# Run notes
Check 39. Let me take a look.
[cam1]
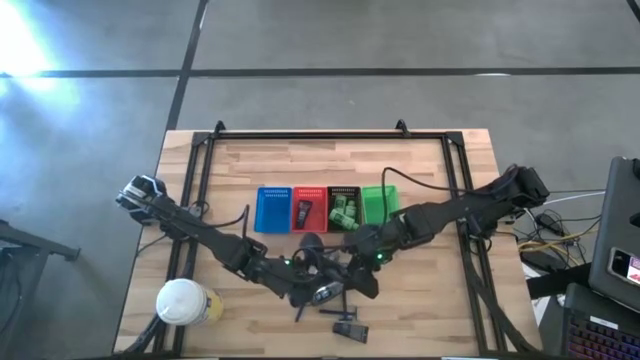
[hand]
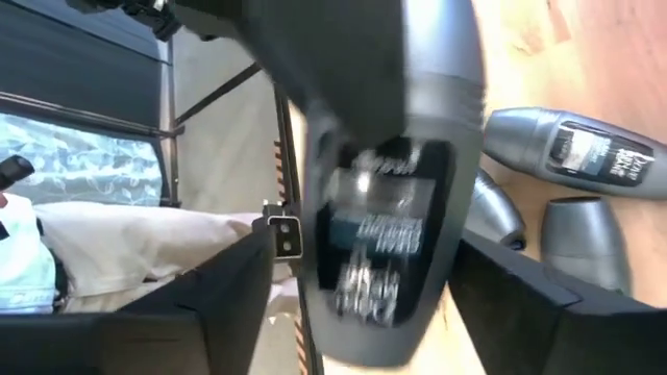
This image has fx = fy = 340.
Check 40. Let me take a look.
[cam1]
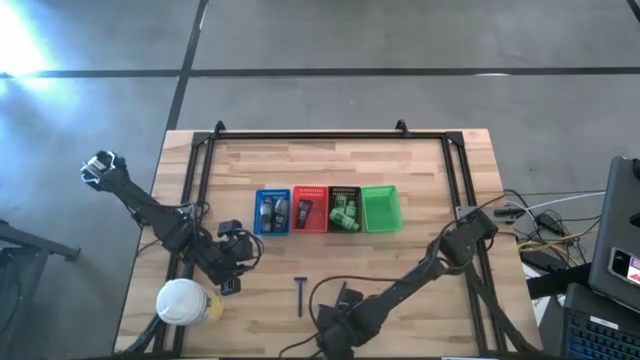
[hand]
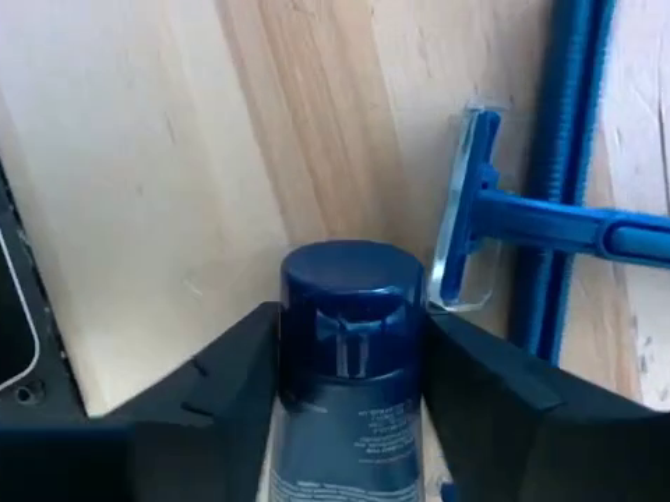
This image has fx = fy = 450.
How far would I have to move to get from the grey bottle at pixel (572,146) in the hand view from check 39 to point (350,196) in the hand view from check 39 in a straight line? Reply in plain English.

Measured point to point, the grey bottle at pixel (572,146) in the hand view from check 39 and point (350,196) in the hand view from check 39 are 192 mm apart.

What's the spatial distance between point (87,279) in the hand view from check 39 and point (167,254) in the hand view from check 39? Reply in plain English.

A straight line from point (87,279) in the hand view from check 39 to point (167,254) in the hand view from check 39 would be 144 mm long.

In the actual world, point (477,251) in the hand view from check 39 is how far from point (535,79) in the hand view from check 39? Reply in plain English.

Point (477,251) in the hand view from check 39 and point (535,79) in the hand view from check 39 sit about 230 mm from each other.

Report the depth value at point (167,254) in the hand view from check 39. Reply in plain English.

The distance between the camera and point (167,254) in the hand view from check 39 comes out to 711 mm.

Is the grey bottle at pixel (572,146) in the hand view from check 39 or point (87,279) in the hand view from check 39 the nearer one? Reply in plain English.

Of the two, the grey bottle at pixel (572,146) in the hand view from check 39 and point (87,279) in the hand view from check 39, the one nearest the camera is the grey bottle at pixel (572,146) in the hand view from check 39.

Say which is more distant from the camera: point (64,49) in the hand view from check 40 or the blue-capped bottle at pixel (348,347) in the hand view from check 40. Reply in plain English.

Of point (64,49) in the hand view from check 40 and the blue-capped bottle at pixel (348,347) in the hand view from check 40, the one with the larger depth is point (64,49) in the hand view from check 40.

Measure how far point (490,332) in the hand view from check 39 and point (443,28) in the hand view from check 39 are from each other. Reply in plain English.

The Euclidean distance from point (490,332) in the hand view from check 39 to point (443,28) in the hand view from check 39 measures 69 mm.

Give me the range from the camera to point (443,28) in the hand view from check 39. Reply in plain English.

Judging by eye, point (443,28) in the hand view from check 39 is 65 mm from the camera.

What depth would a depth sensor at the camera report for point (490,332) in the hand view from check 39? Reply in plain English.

Point (490,332) in the hand view from check 39 is at a depth of 80 mm.

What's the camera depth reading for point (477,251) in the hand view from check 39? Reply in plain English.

Measured from the camera, point (477,251) in the hand view from check 39 is 84 mm away.

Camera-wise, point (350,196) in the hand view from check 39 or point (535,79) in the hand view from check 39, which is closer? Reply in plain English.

Comparing how far point (350,196) in the hand view from check 39 and point (535,79) in the hand view from check 39 are from the camera, the nearer is point (350,196) in the hand view from check 39.

